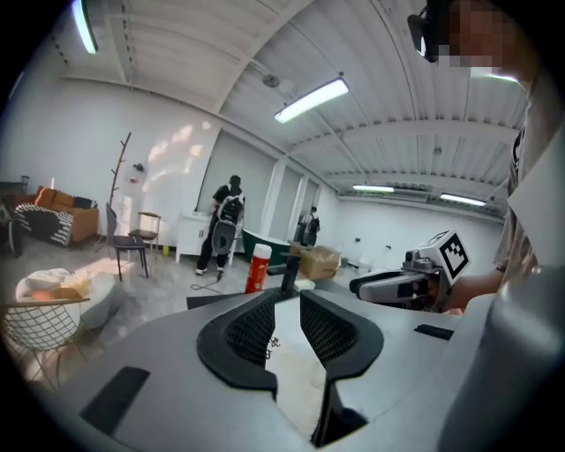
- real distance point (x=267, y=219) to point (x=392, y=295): 3.32 m
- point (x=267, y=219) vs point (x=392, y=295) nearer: point (x=392, y=295)
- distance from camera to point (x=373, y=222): 4.28 m
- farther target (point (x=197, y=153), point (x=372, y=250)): point (x=372, y=250)
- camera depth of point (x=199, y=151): 2.09 m
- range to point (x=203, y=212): 2.43 m
